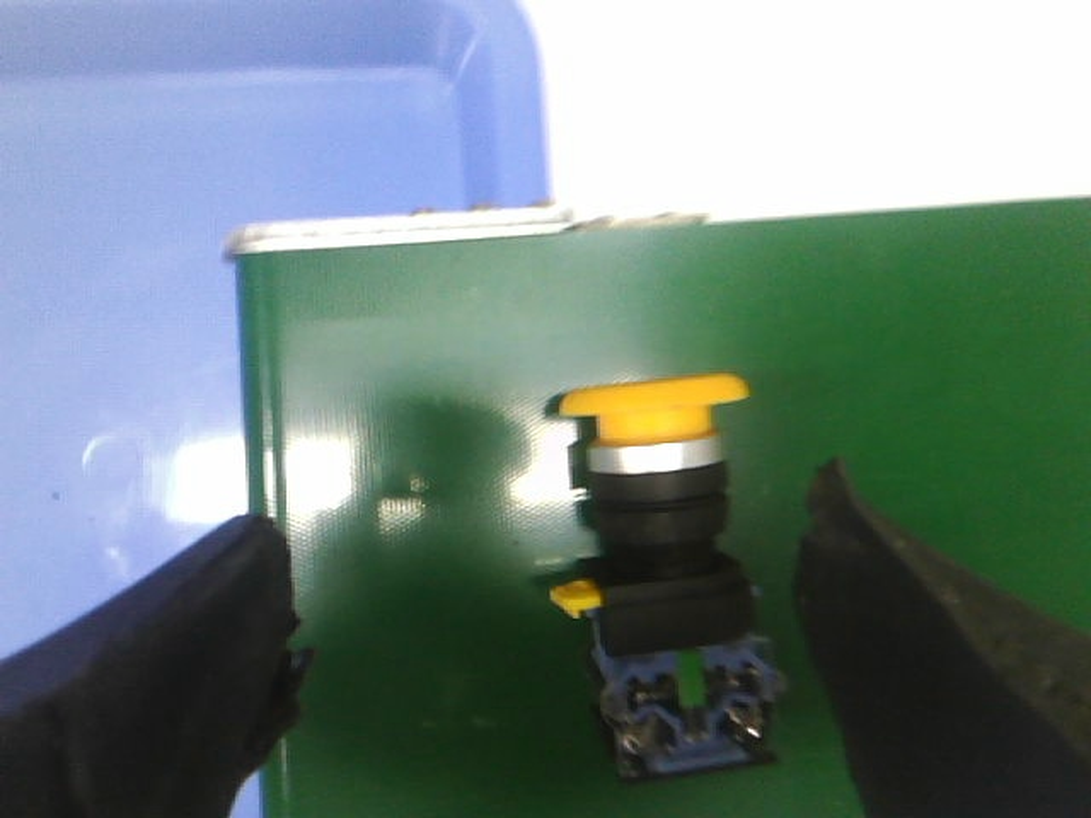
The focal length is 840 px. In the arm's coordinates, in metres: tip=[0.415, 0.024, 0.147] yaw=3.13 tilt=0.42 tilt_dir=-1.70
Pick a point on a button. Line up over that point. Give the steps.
Button: at (657, 512)
Going straight down, the gripper lands at: (520, 551)
Offset right in the image ≈ 0.024 m
Offset up in the image ≈ 0.011 m
Image right, in the arm's axes = (cos(yaw), sin(yaw)) = (cos(3.13), sin(3.13)) = (-1.000, 0.012)
Image up, in the arm's axes = (-sin(yaw), cos(yaw)) = (-0.012, -1.000)
Move = offset right × image right + offset up × image up = 0.024 × (-1.000, 0.012) + 0.011 × (-0.012, -1.000) = (-0.024, -0.011) m
Target = tip + move = (0.415, 0.024) + (-0.024, -0.011) = (0.391, 0.013) m
Distance to move = √((-0.024)² + (-0.011)²) = 0.026 m
Lined up before moving (within 0.02 m)? 0.026 ≥ 0.02, so no
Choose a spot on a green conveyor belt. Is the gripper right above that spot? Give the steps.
Green conveyor belt: at (425, 682)
Going straight down, the gripper lands at: (520, 551)
Offset right in the image ≈ -0.019 m
Offset up in the image ≈ -0.026 m
Image right, in the arm's axes = (cos(yaw), sin(yaw)) = (cos(3.13), sin(3.13)) = (-1.000, 0.012)
Image up, in the arm's axes = (-sin(yaw), cos(yaw)) = (-0.012, -1.000)
Move = offset right × image right + offset up × image up = -0.019 × (-1.000, 0.012) + (-0.026) × (-0.012, -1.000) = (0.019, 0.026) m
Target = tip + move = (0.415, 0.024) + (0.019, 0.026) = (0.434, 0.050) m
Distance to move = √(0.019² + 0.026²) = 0.032 m
Lined up (within 0.02 m)? 0.032 ≥ 0.02, so no
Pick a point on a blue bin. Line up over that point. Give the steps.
Blue bin: at (121, 254)
Going straight down, the gripper lands at: (520, 551)
Offset right in the image ≈ -0.112 m
Offset up in the image ≈ 0.071 m
Image right, in the arm's axes = (cos(yaw), sin(yaw)) = (cos(3.13), sin(3.13)) = (-1.000, 0.012)
Image up, in the arm's axes = (-sin(yaw), cos(yaw)) = (-0.012, -1.000)
Move = offset right × image right + offset up × image up = -0.112 × (-1.000, 0.012) + 0.071 × (-0.012, -1.000) = (0.111, -0.072) m
Target = tip + move = (0.415, 0.024) + (0.111, -0.072) = (0.526, -0.048) m
Distance to move = √(0.111² + (-0.072)²) = 0.132 m
Lined up before moving (within 0.02 m)? 0.132 ≥ 0.02, so no
